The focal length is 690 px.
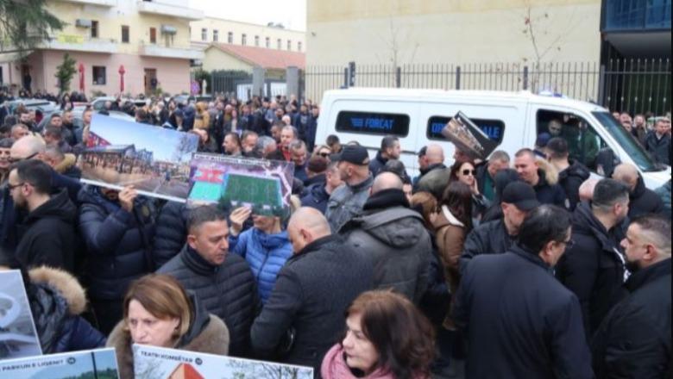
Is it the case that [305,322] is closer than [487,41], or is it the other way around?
[305,322]

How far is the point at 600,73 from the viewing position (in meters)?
16.7

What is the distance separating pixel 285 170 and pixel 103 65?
177ft

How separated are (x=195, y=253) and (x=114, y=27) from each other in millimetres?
55692

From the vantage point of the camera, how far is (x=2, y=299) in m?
2.68

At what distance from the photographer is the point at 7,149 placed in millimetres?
6062

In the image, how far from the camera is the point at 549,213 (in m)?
3.46

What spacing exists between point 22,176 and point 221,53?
64.9m

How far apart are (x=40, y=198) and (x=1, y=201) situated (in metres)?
0.69

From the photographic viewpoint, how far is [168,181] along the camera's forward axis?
454 cm

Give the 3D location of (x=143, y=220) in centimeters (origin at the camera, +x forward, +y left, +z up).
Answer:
(468, 130, -21)

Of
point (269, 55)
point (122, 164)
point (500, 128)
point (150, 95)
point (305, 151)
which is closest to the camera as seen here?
point (122, 164)

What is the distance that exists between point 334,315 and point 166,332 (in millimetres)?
981

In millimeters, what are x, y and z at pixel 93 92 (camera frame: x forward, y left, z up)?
(49906, 17468, 6981)

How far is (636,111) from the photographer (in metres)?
20.4

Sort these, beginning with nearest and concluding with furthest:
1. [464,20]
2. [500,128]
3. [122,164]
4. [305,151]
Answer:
[122,164] < [305,151] < [500,128] < [464,20]

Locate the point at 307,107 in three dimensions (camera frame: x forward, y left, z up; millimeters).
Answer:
(19422, 809, 2306)

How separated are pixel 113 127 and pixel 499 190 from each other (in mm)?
3181

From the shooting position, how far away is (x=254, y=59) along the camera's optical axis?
219ft

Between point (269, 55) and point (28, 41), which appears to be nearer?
point (28, 41)

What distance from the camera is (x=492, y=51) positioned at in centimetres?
2764

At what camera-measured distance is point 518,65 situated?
85.6ft
